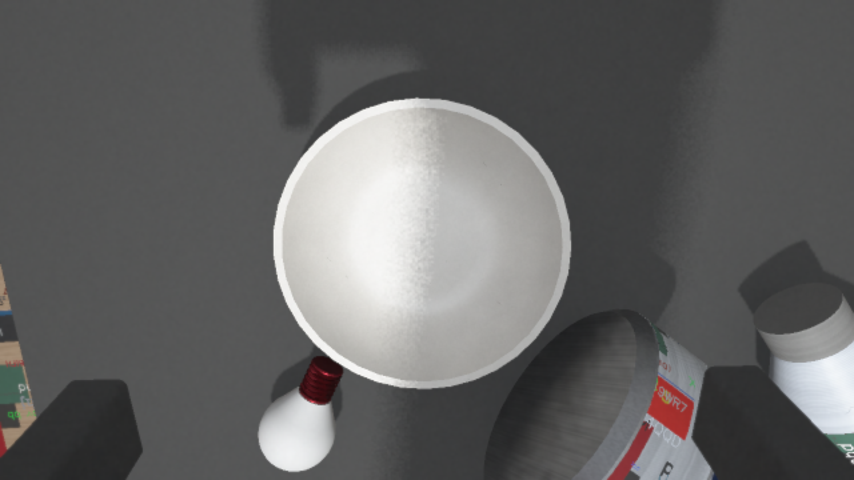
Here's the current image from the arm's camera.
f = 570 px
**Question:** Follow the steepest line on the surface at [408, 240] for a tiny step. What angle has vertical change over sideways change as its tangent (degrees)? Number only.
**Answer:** 0

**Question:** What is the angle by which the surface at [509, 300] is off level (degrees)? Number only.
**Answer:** 43

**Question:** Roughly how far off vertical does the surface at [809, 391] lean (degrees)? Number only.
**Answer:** 34

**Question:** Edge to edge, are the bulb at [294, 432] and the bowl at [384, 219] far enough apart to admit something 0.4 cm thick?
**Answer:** Yes.

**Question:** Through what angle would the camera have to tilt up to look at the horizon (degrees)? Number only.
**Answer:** 78

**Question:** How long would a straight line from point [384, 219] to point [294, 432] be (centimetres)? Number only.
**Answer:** 8.9

